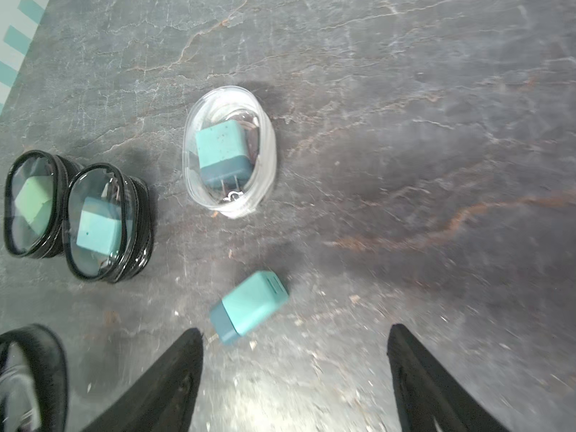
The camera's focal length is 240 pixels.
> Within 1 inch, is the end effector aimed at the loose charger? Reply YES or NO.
NO
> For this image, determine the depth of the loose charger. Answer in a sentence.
It's 6.4 inches away.
